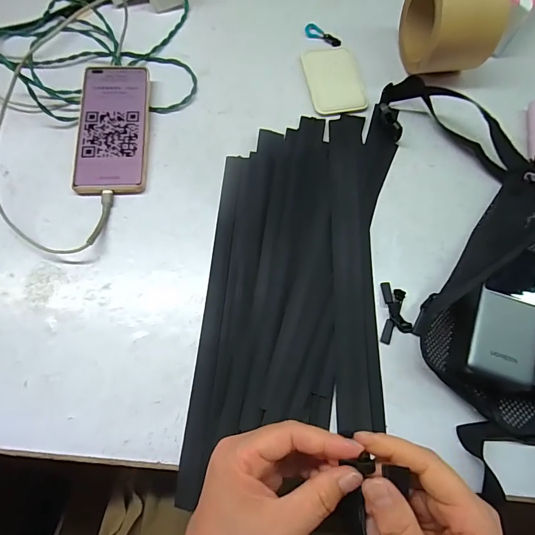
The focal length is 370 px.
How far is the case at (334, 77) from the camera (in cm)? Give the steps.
Edge pixels: (324, 49), (342, 113)
Real size parallel to the image plane ~ 8.5 cm
Size in the image = sqrt((342 - 324)**2 + (113 - 49)**2) = 66 px
Depth = focal length * real size / size in the image = 370 * 8.5 / 66 = 47.7 cm
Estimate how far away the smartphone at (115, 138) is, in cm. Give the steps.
Edge pixels: (121, 66), (114, 193)
Real size parallel to the image plane ~ 14.8 cm
Size in the image = sqrt((121 - 114)**2 + (193 - 66)**2) = 127 px
Depth = focal length * real size / size in the image = 370 * 14.8 / 127 = 43.1 cm
